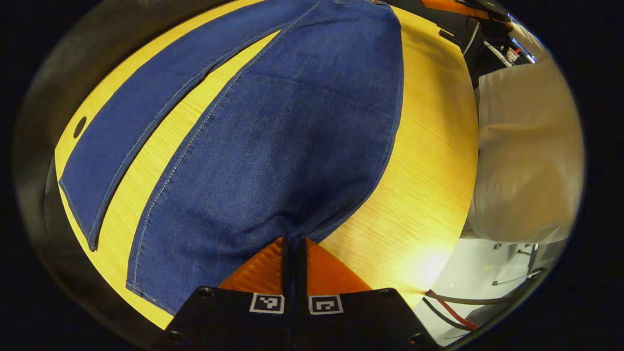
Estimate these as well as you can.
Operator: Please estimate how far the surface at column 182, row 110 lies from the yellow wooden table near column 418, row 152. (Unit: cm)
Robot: 22.9cm
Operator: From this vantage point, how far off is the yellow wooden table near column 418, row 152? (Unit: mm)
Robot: 146mm
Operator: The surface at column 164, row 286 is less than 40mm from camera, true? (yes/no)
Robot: No
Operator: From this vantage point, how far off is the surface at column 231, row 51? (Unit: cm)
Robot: 16.7cm
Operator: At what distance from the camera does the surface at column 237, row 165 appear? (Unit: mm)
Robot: 135mm
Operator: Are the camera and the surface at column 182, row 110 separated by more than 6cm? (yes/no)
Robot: Yes
